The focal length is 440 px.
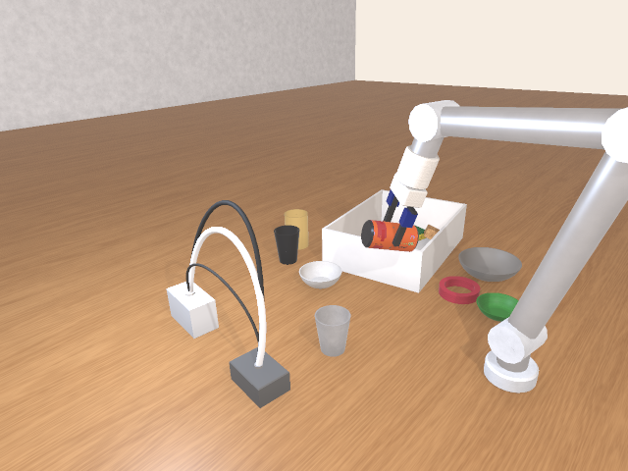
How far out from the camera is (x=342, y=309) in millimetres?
964

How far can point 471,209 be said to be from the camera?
171.1 cm

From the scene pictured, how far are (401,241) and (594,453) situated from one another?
52.3 cm

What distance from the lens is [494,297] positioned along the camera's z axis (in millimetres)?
1108

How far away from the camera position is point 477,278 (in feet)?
3.97

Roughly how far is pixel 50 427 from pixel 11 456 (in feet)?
0.23

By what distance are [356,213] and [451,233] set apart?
0.30m

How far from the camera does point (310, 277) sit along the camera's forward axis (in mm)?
1248

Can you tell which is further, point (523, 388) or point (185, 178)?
point (185, 178)

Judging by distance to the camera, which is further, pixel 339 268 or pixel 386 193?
pixel 386 193

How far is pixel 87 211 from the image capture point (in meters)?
1.79

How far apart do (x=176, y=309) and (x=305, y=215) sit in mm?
513

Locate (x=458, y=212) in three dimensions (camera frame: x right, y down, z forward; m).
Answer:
(0.445, -0.071, 1.366)

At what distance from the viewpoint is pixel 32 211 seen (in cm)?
180.4

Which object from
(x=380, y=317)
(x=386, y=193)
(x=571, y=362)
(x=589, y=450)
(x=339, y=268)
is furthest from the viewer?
(x=386, y=193)

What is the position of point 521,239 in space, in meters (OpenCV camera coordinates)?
(0.679, 0.014, 1.455)

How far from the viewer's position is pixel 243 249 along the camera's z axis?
2.821 ft
